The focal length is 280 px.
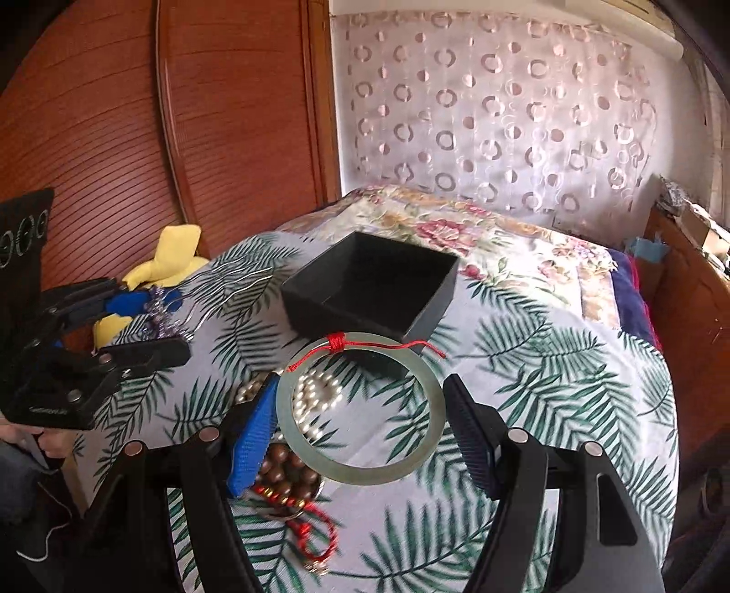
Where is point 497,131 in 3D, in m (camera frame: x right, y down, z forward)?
(0.881, -1.165, 1.436)

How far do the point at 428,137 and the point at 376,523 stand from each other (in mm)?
2120

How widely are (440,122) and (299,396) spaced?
6.623 feet

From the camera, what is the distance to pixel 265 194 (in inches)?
41.01

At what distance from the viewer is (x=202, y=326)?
0.975ft

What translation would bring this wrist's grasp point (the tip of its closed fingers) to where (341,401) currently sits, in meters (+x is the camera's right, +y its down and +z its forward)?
(-0.019, 0.039, 0.088)

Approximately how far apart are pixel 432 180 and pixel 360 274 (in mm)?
1880

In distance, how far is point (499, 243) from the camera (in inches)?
39.20

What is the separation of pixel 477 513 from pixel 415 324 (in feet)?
0.475

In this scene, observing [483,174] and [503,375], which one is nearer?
[503,375]

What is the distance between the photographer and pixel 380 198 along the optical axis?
1.278 meters

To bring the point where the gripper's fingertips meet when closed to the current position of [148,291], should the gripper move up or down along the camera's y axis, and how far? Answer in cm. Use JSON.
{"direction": "up", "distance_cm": 4.8}

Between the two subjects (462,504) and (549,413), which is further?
(549,413)

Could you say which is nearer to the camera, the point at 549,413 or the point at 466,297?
the point at 549,413

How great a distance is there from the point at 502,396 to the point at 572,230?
1997mm

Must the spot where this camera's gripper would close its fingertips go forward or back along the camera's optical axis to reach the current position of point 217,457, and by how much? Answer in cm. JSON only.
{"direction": "back", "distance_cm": 6.3}

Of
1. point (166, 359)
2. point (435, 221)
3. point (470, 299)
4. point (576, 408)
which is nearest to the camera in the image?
point (166, 359)

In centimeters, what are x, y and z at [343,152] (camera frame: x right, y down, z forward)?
(-17.2, -130.3, 209.4)

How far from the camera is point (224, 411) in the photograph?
210 mm

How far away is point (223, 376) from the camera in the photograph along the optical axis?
0.240m

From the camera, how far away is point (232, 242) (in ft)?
3.209

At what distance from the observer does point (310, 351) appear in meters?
0.118

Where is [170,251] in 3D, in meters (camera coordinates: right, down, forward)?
(-0.455, -0.132, 0.538)

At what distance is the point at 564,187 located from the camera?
1.398m

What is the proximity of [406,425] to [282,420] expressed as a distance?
13.0 centimetres

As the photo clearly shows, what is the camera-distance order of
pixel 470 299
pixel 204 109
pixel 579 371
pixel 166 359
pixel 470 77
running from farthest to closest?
1. pixel 470 77
2. pixel 204 109
3. pixel 470 299
4. pixel 579 371
5. pixel 166 359

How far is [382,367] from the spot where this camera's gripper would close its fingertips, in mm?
97
